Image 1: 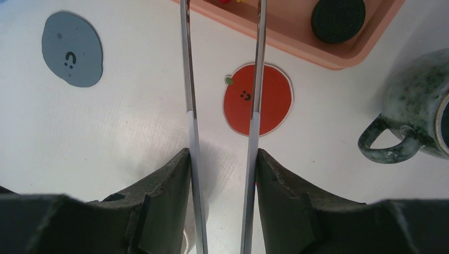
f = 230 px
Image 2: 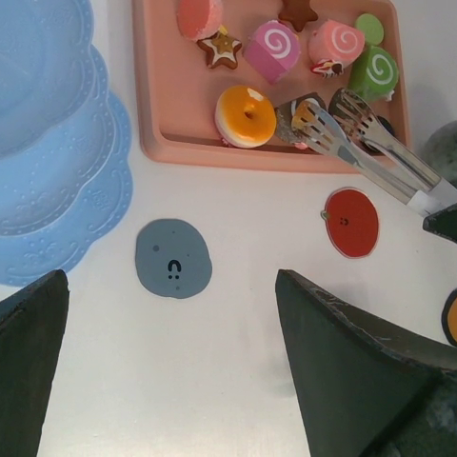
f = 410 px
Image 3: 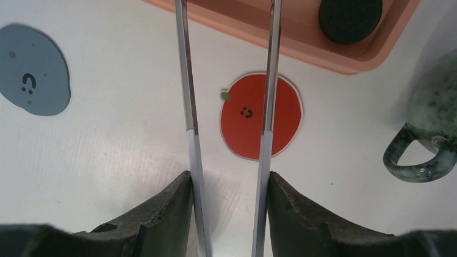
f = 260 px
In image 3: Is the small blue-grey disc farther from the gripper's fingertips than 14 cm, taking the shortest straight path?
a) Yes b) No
a

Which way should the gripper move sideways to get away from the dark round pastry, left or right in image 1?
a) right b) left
b

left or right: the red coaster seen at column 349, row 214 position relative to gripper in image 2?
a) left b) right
b

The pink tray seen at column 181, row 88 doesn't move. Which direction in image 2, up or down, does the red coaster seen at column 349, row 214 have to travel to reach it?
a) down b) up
b

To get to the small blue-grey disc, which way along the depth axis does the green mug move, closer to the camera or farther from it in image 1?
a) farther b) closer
a

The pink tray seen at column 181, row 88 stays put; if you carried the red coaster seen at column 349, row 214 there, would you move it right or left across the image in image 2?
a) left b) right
a

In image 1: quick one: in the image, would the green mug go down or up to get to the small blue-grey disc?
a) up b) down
a

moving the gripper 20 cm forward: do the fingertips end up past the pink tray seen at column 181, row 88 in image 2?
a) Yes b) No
b

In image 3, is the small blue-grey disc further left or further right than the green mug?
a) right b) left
b

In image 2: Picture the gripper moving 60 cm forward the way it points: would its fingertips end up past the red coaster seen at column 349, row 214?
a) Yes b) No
a

